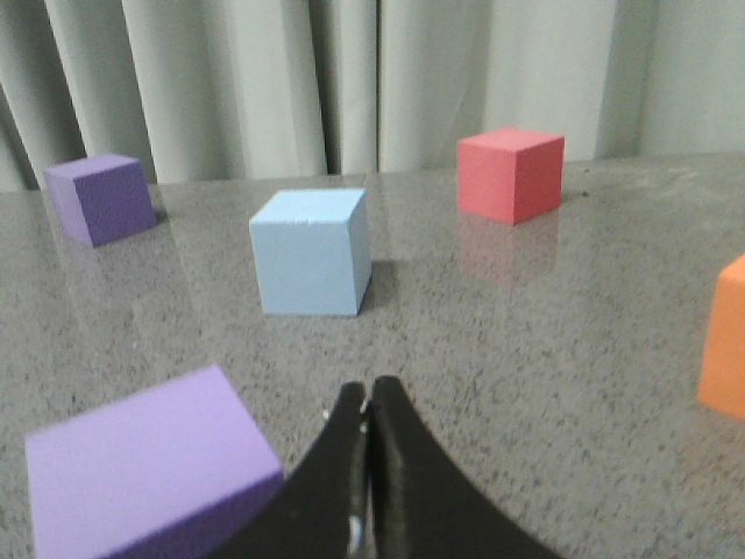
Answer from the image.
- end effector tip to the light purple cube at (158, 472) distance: 3.0 in.
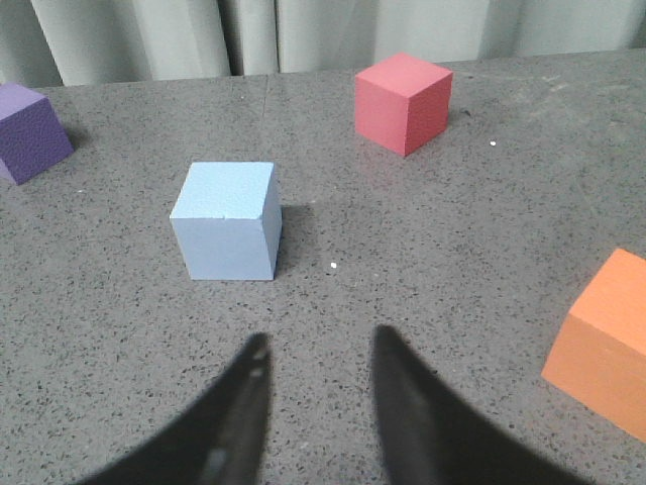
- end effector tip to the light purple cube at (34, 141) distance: 16.9 in.
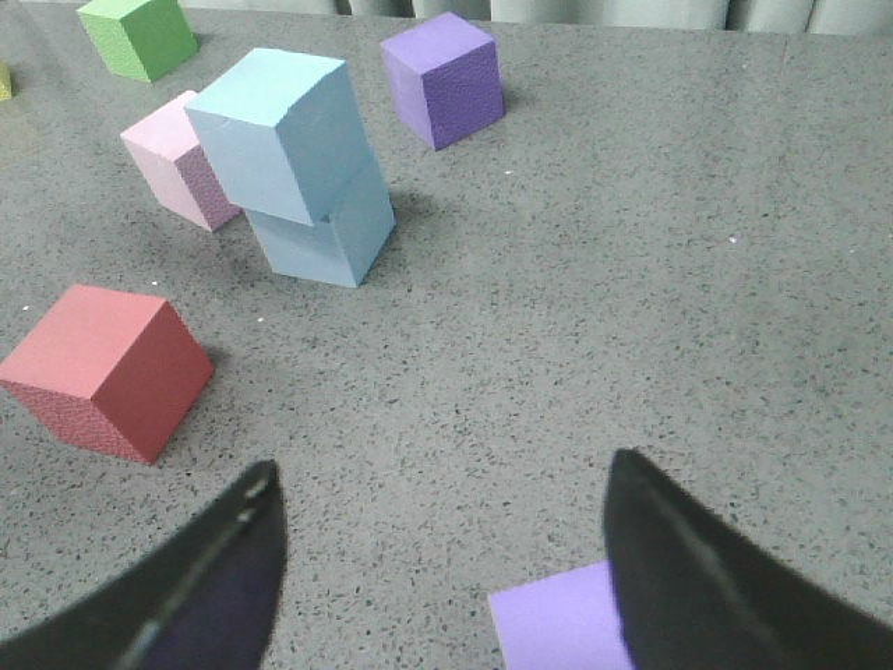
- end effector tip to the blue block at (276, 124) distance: 9.6 in.
